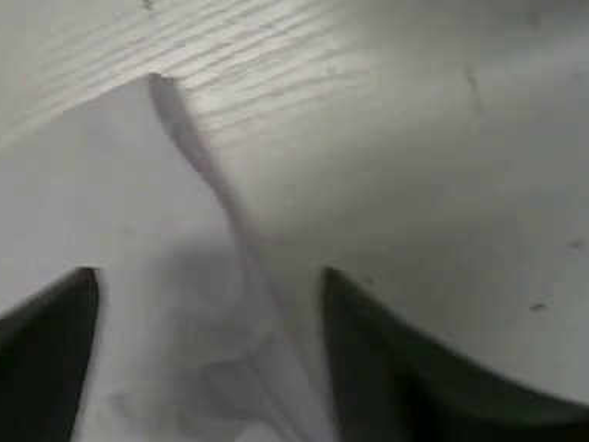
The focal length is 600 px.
[request] How far is the point at x=160, y=359 away from the point at x=54, y=300? (in mm) Digits only.
[reply] 94
[request] How far into the scene is the point at x=54, y=300, counting from the camera? (in mm) Digits only.
[reply] 114
[request] The point at x=137, y=86 and the point at x=80, y=359: distance? (in mm) Digits only.
[reply] 96
[request] How much distance separates the camera from the point at x=301, y=273? (in mm) Digits only.
[reply] 194
[request] What's the depth of the point at x=155, y=333 in this frame? (in mm) Digits only.
[reply] 200
[request] The point at x=80, y=359 is how far from the camera? (in mm) Digits only.
[reply] 123
